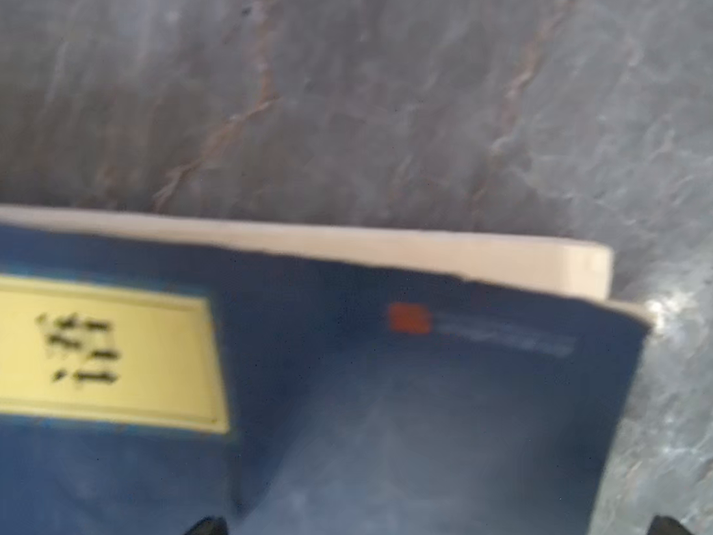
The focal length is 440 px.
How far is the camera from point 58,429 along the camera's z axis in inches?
4.44

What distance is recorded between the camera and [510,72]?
99mm

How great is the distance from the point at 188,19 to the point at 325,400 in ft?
0.310

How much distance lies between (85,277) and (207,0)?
68 mm

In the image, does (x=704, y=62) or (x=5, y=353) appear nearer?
(x=704, y=62)

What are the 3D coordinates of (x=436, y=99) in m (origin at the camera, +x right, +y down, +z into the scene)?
(0.020, -0.038, 0.105)

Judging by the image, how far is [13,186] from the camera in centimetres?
14.9

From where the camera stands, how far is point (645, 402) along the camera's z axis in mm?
101

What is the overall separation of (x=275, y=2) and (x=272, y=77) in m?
0.016

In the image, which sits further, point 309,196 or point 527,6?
point 309,196

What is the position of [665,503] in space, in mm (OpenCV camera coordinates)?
(84, 61, 103)

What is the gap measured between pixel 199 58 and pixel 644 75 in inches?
4.24

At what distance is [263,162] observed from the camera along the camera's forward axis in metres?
0.122

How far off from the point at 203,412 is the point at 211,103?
73 mm

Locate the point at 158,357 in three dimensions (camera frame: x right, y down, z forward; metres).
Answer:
(-0.042, 0.019, 0.105)

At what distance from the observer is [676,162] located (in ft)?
0.297

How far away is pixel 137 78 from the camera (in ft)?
0.424

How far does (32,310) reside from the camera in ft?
0.348

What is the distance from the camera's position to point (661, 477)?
0.103 m

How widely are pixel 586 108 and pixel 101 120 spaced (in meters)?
0.127

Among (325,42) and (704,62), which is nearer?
(704,62)
